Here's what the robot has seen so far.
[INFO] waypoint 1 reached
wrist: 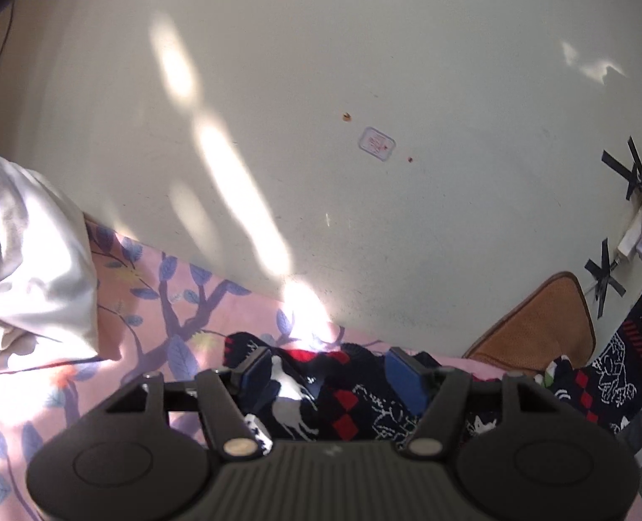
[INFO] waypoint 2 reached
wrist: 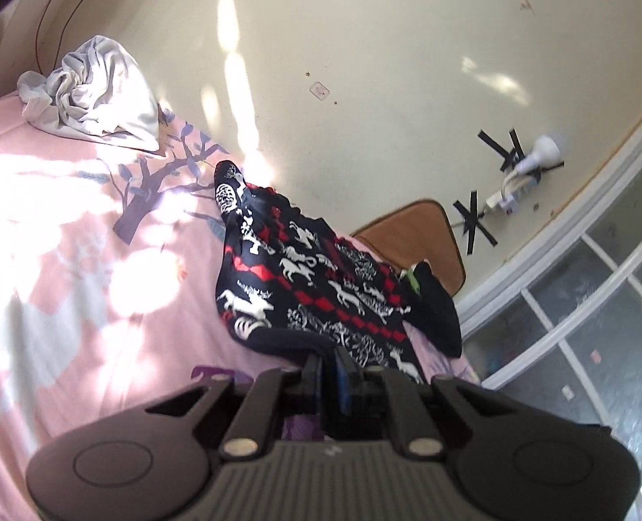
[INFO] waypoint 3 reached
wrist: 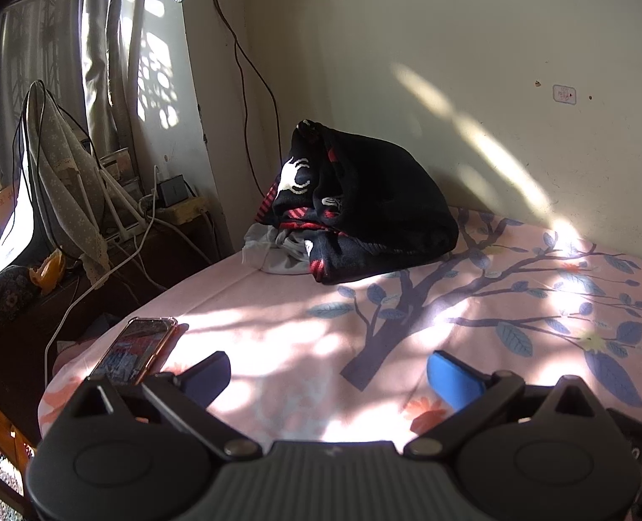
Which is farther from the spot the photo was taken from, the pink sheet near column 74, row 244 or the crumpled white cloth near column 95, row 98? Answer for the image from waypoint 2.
the crumpled white cloth
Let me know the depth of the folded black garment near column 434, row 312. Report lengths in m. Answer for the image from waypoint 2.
0.616 meters
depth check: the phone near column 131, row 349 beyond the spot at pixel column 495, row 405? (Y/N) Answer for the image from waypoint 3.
Y
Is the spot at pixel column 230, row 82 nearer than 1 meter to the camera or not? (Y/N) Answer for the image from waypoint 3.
Y
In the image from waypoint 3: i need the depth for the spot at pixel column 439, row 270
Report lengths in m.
0.334 meters
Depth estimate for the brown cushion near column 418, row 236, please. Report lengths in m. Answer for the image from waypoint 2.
0.744 meters
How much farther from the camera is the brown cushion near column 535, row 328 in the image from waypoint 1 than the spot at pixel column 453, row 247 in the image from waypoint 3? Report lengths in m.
0.060 meters
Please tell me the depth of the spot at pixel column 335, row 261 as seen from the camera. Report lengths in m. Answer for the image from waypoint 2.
0.530 meters
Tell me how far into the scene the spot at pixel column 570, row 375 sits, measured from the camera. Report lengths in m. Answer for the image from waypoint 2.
0.578 meters
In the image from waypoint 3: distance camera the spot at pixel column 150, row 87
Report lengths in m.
0.602 meters
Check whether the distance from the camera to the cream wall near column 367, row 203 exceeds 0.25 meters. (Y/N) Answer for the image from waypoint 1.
Y
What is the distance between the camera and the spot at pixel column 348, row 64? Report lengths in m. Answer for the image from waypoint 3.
0.461 meters
